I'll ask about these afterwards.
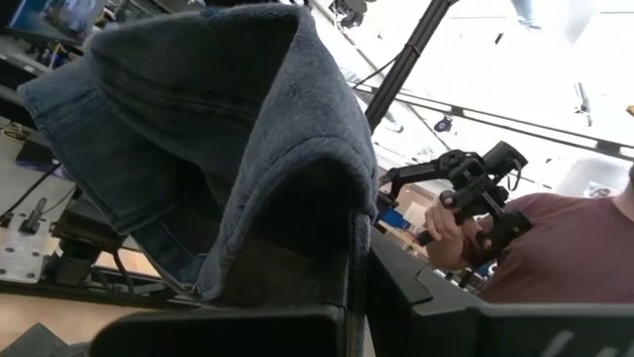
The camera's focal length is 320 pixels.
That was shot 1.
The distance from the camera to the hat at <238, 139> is 136 millimeters.
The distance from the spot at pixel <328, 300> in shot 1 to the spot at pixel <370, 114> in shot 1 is 662 millimeters.
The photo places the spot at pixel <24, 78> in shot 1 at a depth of 736 millimeters.
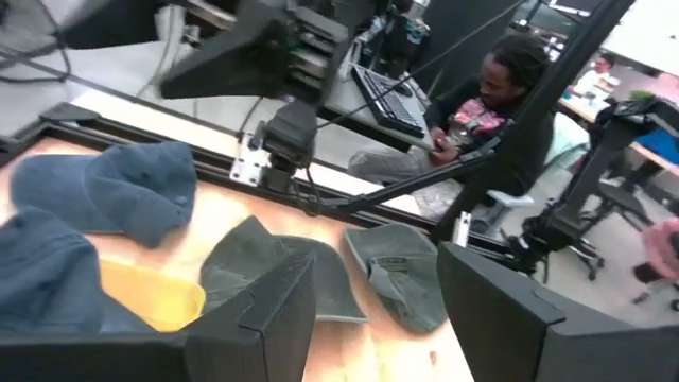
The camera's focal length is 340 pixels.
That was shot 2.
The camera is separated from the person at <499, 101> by 1387 millimeters.
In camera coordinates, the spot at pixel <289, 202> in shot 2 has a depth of 645 millimeters.
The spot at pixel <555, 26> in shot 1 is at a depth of 2222 millimeters.
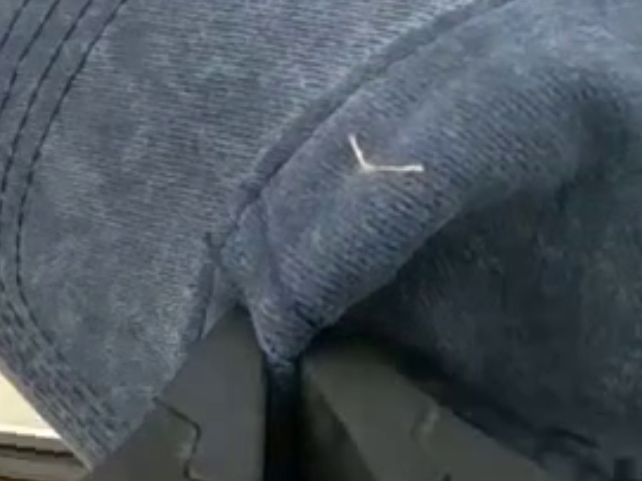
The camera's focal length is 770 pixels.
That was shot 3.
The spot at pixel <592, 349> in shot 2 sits 47 millimeters from the camera.
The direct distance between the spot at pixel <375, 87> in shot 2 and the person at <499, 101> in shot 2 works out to 552 millimeters.
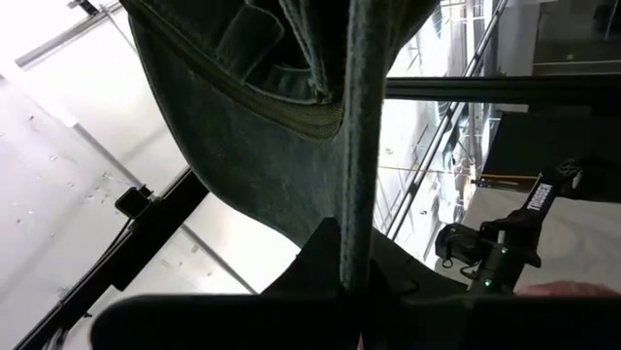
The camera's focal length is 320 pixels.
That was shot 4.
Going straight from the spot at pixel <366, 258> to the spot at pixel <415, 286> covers 14 millimeters.
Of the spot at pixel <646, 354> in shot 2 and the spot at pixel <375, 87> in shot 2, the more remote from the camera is the spot at pixel <375, 87> in shot 2.
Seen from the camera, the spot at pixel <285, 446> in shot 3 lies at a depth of 90 millimeters.
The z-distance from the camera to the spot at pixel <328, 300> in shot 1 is 60 millimeters.
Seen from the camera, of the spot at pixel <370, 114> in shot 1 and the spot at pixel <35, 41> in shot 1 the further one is the spot at pixel <35, 41> in shot 1.
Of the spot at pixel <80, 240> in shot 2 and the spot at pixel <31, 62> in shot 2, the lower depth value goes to the spot at pixel <80, 240> in shot 2.
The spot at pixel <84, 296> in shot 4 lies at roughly 568 millimeters from the camera.
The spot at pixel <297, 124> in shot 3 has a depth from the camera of 102 millimeters.
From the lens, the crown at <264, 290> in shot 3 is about 95 millimeters away.
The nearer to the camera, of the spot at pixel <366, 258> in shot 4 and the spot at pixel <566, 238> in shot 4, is the spot at pixel <366, 258> in shot 4.
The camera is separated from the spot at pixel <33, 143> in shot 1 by 2487 millimeters.
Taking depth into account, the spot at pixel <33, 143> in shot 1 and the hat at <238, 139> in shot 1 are 3241 millimeters apart.
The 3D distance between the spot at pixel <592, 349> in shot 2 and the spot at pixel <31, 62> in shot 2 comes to 3079 millimeters.
